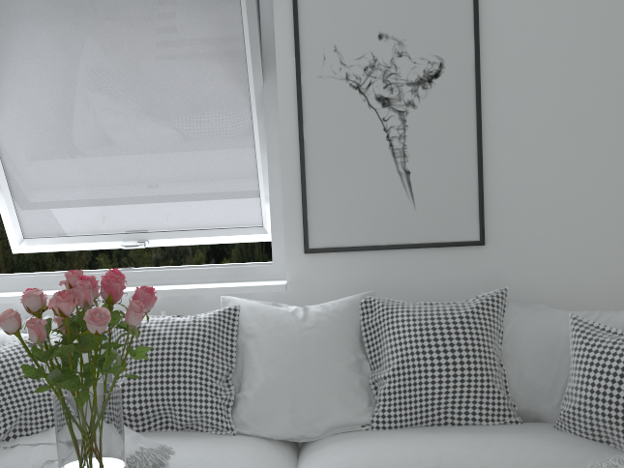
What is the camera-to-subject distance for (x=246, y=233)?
4031mm

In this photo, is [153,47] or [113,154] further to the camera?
[113,154]

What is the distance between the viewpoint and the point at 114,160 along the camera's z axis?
3.86 metres

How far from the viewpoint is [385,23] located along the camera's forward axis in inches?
136

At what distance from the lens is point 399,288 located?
3.51 metres

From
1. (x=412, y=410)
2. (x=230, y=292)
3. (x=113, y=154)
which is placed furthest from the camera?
(x=113, y=154)

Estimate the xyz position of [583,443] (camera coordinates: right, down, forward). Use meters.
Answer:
(0.84, 0.65, 2.70)

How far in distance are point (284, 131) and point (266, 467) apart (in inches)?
56.2

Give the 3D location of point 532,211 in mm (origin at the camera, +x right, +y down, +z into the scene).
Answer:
(871, -87, 3486)

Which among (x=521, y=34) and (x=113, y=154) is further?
(x=113, y=154)

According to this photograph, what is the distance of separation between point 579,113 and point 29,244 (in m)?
2.53

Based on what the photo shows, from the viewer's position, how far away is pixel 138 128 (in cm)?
377

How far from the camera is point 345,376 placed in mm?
2975

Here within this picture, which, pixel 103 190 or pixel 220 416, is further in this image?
pixel 103 190

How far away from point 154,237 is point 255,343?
1180mm

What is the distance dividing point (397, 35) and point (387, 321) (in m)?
1.16

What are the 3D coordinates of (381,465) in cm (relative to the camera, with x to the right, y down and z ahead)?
(21, 70, 257)

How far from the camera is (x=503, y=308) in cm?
311

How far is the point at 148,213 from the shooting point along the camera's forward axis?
4.00m

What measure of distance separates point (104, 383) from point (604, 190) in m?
2.25

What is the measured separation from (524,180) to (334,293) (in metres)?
0.88

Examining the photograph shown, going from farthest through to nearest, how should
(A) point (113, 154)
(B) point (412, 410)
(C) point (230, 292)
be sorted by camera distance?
1. (A) point (113, 154)
2. (C) point (230, 292)
3. (B) point (412, 410)

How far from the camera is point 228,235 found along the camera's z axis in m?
4.03
